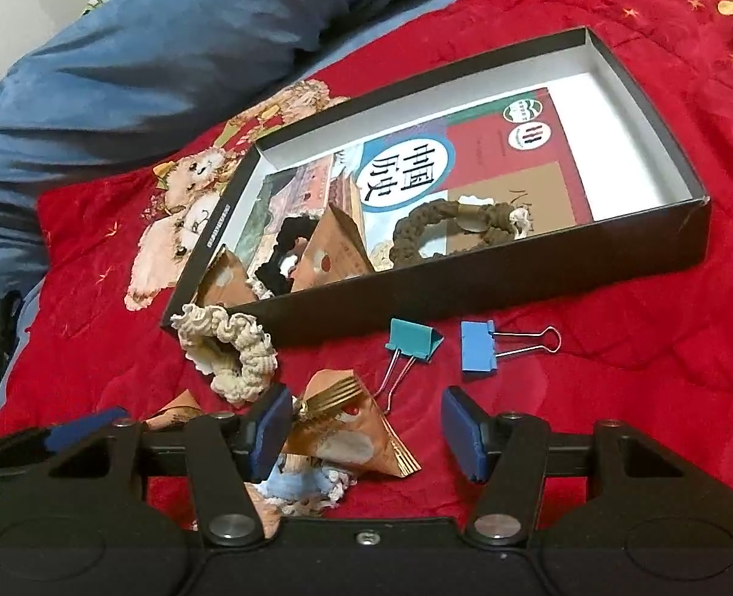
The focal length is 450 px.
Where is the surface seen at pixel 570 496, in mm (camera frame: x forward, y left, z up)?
(130, -68, -67)

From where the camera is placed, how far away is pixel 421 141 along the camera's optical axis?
0.328 m

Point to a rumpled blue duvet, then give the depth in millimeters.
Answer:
[176,55], 540 millimeters

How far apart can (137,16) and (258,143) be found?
1.185ft

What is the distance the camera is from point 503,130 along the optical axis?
0.291m

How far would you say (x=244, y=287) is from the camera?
0.894 ft

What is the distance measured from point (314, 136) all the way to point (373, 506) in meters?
0.319

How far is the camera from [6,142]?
517 millimetres

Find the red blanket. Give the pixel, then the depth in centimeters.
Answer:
[703, 358], 14.5 centimeters

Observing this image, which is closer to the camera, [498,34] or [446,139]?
[446,139]

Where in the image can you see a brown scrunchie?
[455,228]

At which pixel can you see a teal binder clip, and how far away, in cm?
(412, 343), 21.6 cm

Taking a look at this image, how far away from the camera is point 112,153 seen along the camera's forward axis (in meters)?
0.595

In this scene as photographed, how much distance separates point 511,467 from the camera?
0.073 metres

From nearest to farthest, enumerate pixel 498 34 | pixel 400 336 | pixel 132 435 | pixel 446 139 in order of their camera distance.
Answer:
pixel 132 435 → pixel 400 336 → pixel 446 139 → pixel 498 34

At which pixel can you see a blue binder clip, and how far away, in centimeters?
(482, 355), 19.6 centimeters

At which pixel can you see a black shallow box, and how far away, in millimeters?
(491, 273), 194 millimeters

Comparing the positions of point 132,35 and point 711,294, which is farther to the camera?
point 132,35

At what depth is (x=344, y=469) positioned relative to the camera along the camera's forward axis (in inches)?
7.23

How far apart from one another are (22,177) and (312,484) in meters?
0.680

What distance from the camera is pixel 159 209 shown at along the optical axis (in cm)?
50.6

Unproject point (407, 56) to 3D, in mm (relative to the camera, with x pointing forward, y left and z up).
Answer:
(471, -48, 280)

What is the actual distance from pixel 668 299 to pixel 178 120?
666 mm
